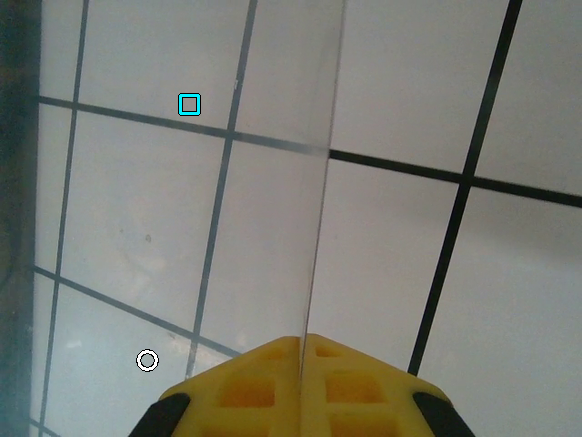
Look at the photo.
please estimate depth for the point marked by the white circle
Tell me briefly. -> 0.189m.
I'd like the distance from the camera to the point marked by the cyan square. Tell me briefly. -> Estimated at 0.167m.
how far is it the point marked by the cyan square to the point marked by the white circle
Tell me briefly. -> That's roughly 0.133m.
